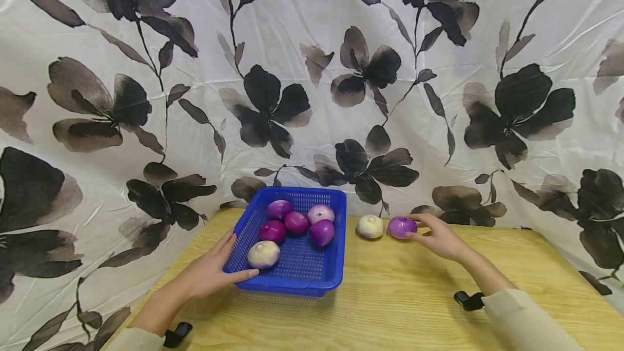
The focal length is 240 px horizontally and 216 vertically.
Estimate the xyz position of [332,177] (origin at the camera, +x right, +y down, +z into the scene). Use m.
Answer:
(0.037, 0.009, 0.701)

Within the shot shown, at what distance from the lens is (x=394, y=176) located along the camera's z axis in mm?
668

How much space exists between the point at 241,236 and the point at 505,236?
28.82 inches

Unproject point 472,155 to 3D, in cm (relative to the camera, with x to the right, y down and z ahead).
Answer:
(39.2, -5.3, 61.0)

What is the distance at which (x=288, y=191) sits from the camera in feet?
2.484

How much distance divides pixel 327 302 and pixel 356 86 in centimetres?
54.2

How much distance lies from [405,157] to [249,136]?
43.1 cm

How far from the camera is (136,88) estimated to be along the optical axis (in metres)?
0.419

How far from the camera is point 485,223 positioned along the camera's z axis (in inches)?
28.07

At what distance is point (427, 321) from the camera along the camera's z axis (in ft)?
1.549

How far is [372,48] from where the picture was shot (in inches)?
18.63

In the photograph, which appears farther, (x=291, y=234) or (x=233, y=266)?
(x=291, y=234)

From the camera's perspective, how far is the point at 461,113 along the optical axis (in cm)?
56.5

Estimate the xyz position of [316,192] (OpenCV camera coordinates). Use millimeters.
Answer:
(-11, 65, 752)

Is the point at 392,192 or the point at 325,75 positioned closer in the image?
the point at 325,75

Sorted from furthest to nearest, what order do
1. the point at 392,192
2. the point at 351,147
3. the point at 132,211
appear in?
1. the point at 392,192
2. the point at 351,147
3. the point at 132,211

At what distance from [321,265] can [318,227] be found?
0.104m

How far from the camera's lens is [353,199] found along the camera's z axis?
74.4 cm

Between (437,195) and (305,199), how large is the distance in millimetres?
391

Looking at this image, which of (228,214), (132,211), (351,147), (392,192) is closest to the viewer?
(132,211)

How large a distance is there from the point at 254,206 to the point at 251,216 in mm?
35

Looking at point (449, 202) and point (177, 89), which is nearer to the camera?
point (177, 89)

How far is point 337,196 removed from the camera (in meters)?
0.710
